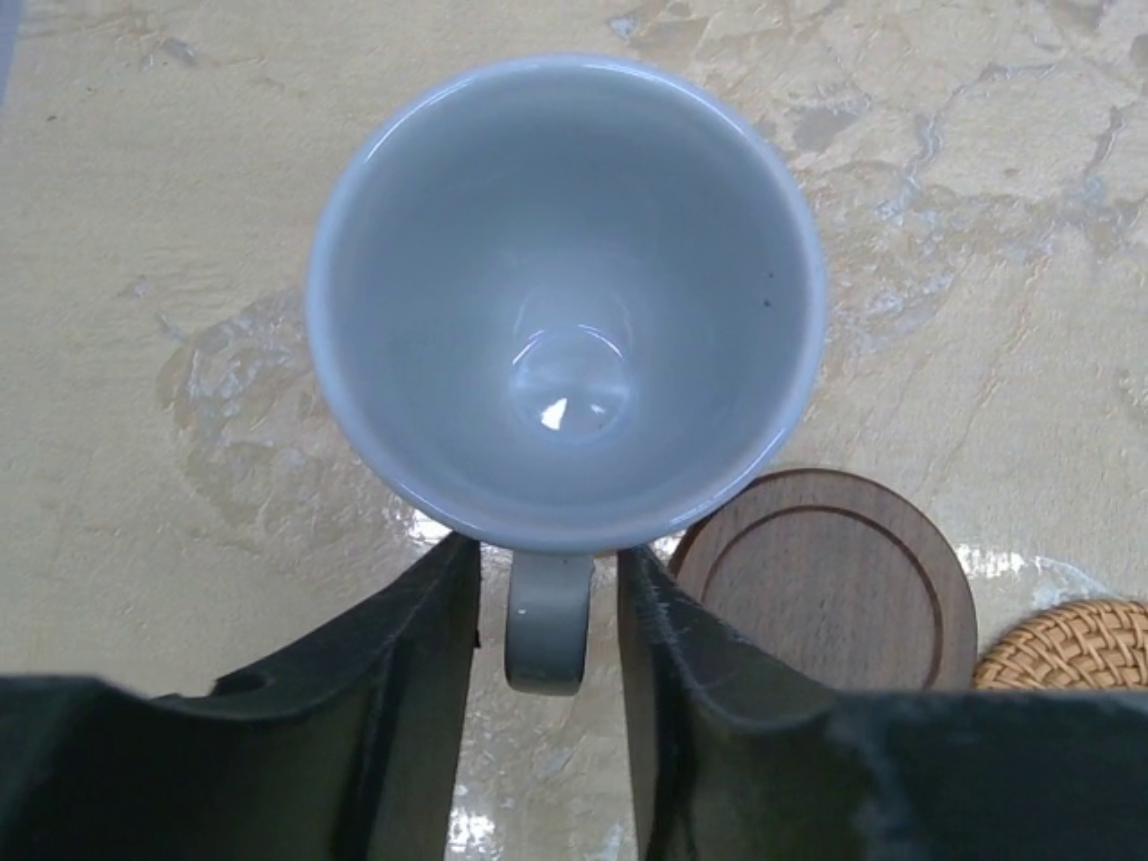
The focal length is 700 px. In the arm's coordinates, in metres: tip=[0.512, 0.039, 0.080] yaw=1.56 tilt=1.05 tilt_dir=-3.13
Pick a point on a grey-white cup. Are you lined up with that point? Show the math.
Grey-white cup: at (567, 269)
Going straight down, the gripper lands at: (546, 551)
Error right in the picture ~ 0.004 m
Error up in the picture ~ 0.057 m
Picture right, in the arm's axes = (cos(yaw), sin(yaw)) = (cos(1.56), sin(1.56)) = (0.011, 1.000)
Picture up, in the arm's axes = (-sin(yaw), cos(yaw)) = (-1.000, 0.011)
Move = error right * picture right + error up * picture up = 0.004 * (0.011, 1.000) + 0.057 * (-1.000, 0.011) = (-0.057, 0.005) m
New position = tip + move = (0.512, 0.039) + (-0.057, 0.005) = (0.455, 0.044) m
Distance to move = sqrt((-0.057)**2 + 0.005**2) = 0.057 m
Lined up (within 0.02 m)? 0.057 >= 0.02, so no
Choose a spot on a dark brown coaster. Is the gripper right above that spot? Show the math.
Dark brown coaster: at (818, 564)
Going straight down, the gripper lands at: (546, 551)
Error right in the picture ~ 0.074 m
Error up in the picture ~ -0.001 m
Picture right, in the arm's axes = (cos(yaw), sin(yaw)) = (cos(1.56), sin(1.56)) = (0.011, 1.000)
Picture up, in the arm's axes = (-sin(yaw), cos(yaw)) = (-1.000, 0.011)
Move = error right * picture right + error up * picture up = 0.074 * (0.011, 1.000) + (-0.001) * (-1.000, 0.011) = (0.002, 0.074) m
New position = tip + move = (0.512, 0.039) + (0.002, 0.074) = (0.514, 0.113) m
Distance to move = sqrt(0.002**2 + 0.074**2) = 0.074 m
Lined up (within 0.02 m)? 0.074 >= 0.02, so no
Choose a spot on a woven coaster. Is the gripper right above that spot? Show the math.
Woven coaster: at (1082, 644)
Going straight down, the gripper lands at: (546, 551)
Error right in the picture ~ 0.148 m
Error up in the picture ~ -0.023 m
Picture right, in the arm's axes = (cos(yaw), sin(yaw)) = (cos(1.56), sin(1.56)) = (0.011, 1.000)
Picture up, in the arm's axes = (-sin(yaw), cos(yaw)) = (-1.000, 0.011)
Move = error right * picture right + error up * picture up = 0.148 * (0.011, 1.000) + (-0.023) * (-1.000, 0.011) = (0.025, 0.148) m
New position = tip + move = (0.512, 0.039) + (0.025, 0.148) = (0.537, 0.187) m
Distance to move = sqrt(0.025**2 + 0.148**2) = 0.150 m
Lined up (within 0.02 m)? 0.150 >= 0.02, so no
